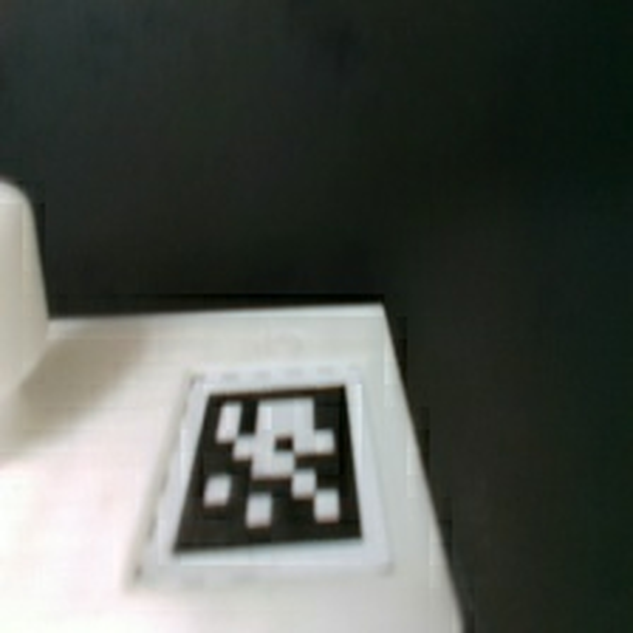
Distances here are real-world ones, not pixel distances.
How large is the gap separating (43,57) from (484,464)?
0.341 ft

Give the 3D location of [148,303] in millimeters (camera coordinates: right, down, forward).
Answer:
(-36, -1, 93)

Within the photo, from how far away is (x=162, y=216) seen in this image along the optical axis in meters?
0.09

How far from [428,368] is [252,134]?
0.05 meters

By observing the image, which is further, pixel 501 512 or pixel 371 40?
pixel 501 512

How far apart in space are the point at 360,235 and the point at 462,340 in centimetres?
2.7

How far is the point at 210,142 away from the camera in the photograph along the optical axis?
8.8 centimetres

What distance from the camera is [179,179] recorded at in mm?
89

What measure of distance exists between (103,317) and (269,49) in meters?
0.05

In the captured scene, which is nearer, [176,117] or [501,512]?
[176,117]

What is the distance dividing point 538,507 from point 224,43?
0.09 metres

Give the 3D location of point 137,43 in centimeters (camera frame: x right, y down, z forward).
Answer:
(-3.4, -2.8, 8.4)

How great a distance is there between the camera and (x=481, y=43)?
3.43 inches

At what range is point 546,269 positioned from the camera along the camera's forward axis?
0.10m

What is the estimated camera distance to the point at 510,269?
97mm

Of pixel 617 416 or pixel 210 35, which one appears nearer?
pixel 210 35

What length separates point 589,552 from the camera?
0.367 ft

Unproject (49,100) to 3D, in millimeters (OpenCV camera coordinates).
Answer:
(-51, -22, 85)

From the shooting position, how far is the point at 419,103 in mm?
89

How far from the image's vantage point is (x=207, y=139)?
0.09m
